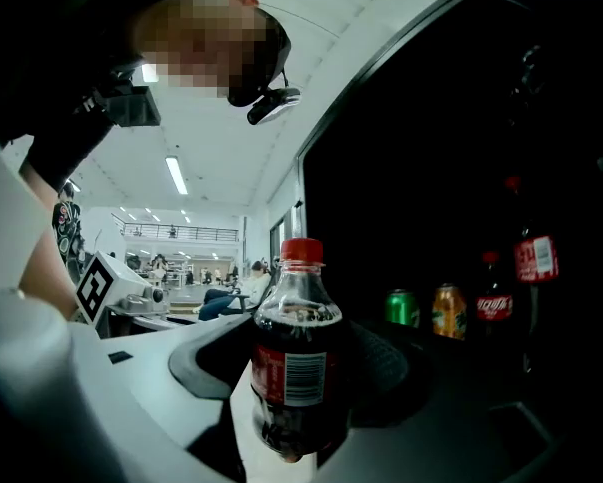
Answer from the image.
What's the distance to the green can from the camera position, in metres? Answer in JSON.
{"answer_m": 0.19}
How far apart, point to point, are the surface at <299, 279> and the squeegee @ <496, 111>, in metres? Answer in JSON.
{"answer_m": null}
